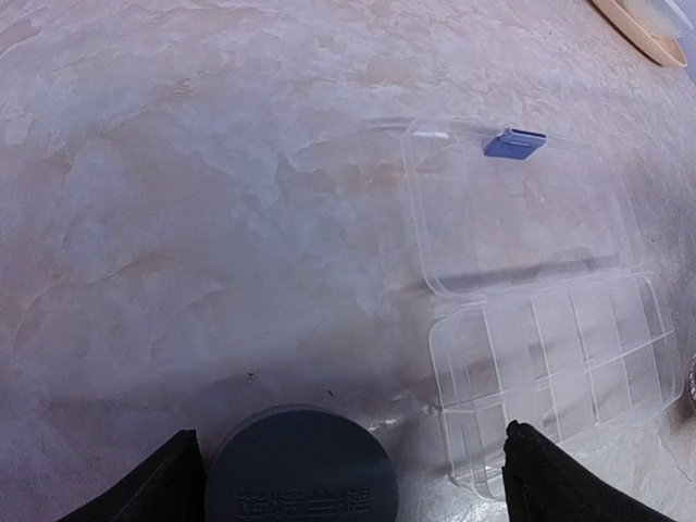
Q1. Coming at the blue latch from the side opposite the gripper: is that from the left or right in the image?
A1. Right

Q2. In a frame centered on the blue latch with image x pointing right, is the x coordinate of the dark round cap located at 294,462 positive or negative?
A2. Negative

Q3. Trimming the picture strip by strip from its top, does the dark round cap located at 294,462 survive longer than the blue latch?
A3. Yes

Q4. Would a depth camera at this viewpoint give the dark round cap located at 294,462 a greater depth reading than the blue latch?
A4. No

Q5. In a depth map coloured red for near and blue for far, would the blue latch be redder than the dark round cap located at 294,462?
A5. No

Q6. After mirroring the image top-to-bottom, which would appear higher, the dark round cap located at 294,462 or the blue latch?
A6. The dark round cap

